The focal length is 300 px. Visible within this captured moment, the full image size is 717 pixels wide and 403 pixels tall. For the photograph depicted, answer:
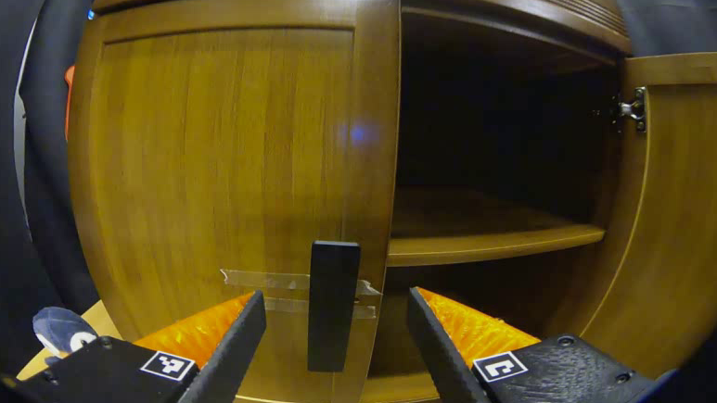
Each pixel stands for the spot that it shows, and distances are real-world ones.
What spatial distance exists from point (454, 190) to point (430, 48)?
247 mm

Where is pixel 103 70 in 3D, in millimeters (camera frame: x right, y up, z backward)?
(-194, 104, -139)

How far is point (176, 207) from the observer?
185 mm

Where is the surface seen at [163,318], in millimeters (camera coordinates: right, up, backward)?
(-179, -133, -216)

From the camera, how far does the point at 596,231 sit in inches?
9.27

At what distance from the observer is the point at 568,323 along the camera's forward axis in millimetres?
279

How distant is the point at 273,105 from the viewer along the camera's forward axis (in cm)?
17.2

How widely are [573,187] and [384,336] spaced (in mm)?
369

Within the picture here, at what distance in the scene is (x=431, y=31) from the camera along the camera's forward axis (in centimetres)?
20.4

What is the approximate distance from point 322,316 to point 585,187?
305 mm

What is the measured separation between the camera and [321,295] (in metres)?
0.183

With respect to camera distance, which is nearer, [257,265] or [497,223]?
[257,265]

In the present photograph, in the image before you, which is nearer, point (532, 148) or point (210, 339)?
point (210, 339)

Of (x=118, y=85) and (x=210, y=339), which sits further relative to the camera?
(x=118, y=85)

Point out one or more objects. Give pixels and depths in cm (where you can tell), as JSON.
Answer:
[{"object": "shelf", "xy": [489, 236], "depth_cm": 24.2}, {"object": "penguin toy", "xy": [60, 329]}]

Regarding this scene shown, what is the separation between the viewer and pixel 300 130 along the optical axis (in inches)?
7.09

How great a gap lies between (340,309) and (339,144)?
0.124m

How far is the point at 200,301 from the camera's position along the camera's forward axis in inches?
8.38
